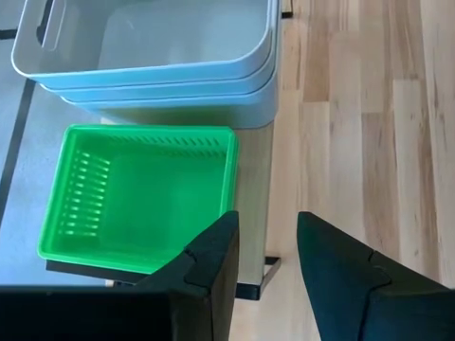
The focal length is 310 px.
Moving straight along its axis, the tool tip reaches the level of the green basket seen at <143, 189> after 7.5 inches.
To aim the arm at the white bin seen at <120, 43>, jog it 5.5 inches left and 2.9 inches up.
In the left-right direction, the green basket is displaced from the claw by 4.5 inches left.
Along the tool axis, the white bin seen at <120, 43> sits beyond the tool tip by 9.5 inches.
